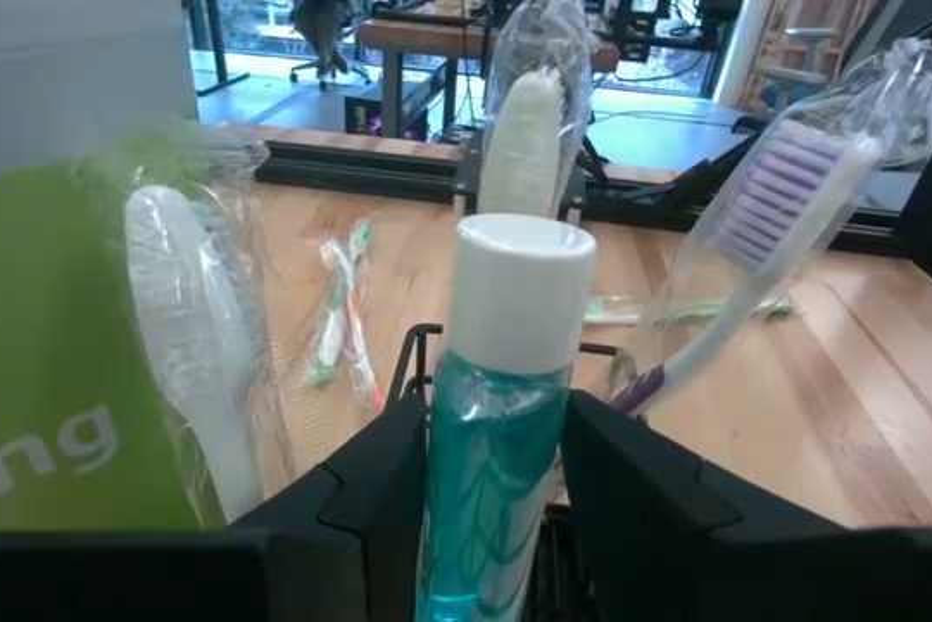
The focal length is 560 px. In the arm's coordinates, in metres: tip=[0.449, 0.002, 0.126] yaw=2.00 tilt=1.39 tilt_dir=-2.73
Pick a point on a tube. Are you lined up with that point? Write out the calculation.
Tube: at (494, 415)
Spot straight below the gripper: (499, 414)
Gap right in the image ~ -0.004 m
Gap up in the image ~ -0.015 m
Image right, in the arm's axes = (cos(yaw), sin(yaw)) = (cos(2.00), sin(2.00)) = (-0.416, 0.909)
Image up, in the arm's axes = (-sin(yaw), cos(yaw)) = (-0.909, -0.416)
Move = gap right * image right + gap up * image up = -0.004 * (-0.416, 0.909) + (-0.015) * (-0.909, -0.416) = (0.015, 0.003) m
New position = tip + move = (0.449, 0.002) + (0.015, 0.003) = (0.464, 0.005) m
Length of the move = sqrt(0.015**2 + 0.003**2) = 0.015 m
Lined up (within 0.02 m)? 0.015 < 0.02, so yes
